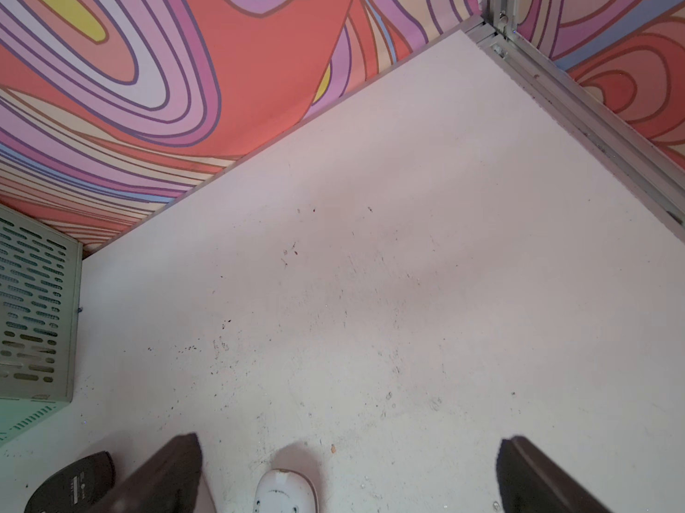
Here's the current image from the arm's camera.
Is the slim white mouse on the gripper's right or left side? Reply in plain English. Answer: It's left for the slim white mouse.
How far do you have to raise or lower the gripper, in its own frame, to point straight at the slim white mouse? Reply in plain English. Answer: The slim white mouse is 16.4 centimeters down.
